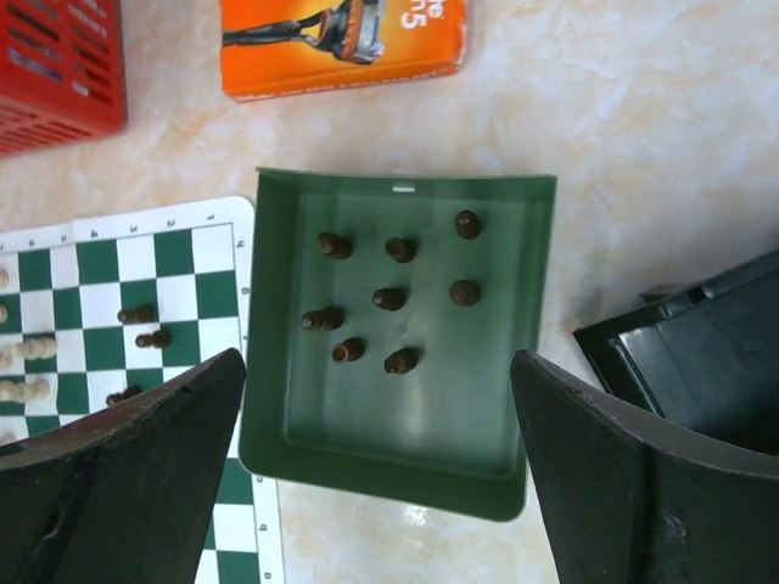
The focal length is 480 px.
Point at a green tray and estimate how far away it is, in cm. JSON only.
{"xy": [426, 437], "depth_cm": 33.7}
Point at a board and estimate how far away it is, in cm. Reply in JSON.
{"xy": [179, 258], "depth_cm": 38.6}
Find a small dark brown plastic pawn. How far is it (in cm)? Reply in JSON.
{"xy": [336, 246], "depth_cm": 32.4}
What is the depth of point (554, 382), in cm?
11.4
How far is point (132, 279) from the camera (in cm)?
39.7
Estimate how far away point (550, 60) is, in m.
0.32
